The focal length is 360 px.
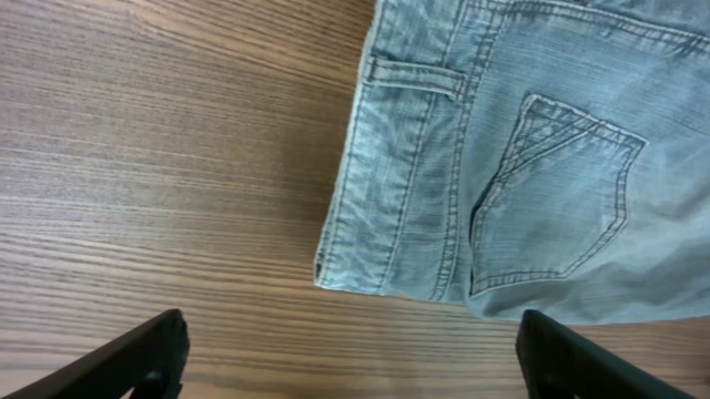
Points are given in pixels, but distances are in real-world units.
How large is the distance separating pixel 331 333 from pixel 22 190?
0.215m

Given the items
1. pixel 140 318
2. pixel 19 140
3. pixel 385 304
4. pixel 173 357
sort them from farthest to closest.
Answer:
pixel 385 304, pixel 140 318, pixel 19 140, pixel 173 357

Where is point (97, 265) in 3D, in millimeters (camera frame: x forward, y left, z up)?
(213, 155, -39)

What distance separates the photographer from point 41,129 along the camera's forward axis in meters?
0.173

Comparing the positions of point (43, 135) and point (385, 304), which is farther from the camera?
point (385, 304)

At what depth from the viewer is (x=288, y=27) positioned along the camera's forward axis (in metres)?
0.177

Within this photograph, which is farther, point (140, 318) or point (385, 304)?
point (385, 304)

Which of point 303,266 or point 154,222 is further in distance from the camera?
point 303,266

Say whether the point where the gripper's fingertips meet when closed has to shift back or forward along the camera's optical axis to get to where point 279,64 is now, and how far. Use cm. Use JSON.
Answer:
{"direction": "forward", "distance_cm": 8.9}

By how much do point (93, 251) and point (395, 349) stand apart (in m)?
0.239

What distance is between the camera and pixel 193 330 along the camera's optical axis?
0.254 m

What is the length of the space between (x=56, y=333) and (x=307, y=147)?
0.202 meters

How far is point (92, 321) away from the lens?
0.758ft

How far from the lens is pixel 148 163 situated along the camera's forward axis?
0.630ft

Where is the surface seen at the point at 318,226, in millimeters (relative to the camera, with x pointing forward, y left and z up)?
(236, 25, -17)

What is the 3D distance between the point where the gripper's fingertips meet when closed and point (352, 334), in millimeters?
212

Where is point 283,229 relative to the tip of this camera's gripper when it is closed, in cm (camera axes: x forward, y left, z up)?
(13.6, 4.6, 1.5)

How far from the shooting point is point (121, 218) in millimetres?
203

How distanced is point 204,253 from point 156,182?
5.4 centimetres

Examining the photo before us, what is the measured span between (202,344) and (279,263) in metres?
0.089

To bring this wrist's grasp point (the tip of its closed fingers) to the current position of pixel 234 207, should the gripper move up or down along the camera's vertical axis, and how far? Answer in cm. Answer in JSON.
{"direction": "up", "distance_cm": 2.9}

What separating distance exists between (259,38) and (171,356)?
147mm

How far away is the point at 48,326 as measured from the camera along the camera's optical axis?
0.739 feet

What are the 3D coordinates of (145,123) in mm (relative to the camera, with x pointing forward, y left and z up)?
(182, 108, 39)

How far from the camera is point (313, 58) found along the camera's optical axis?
0.186 metres

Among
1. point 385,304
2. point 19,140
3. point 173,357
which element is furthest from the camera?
point 385,304

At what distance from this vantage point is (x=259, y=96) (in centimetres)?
18.9
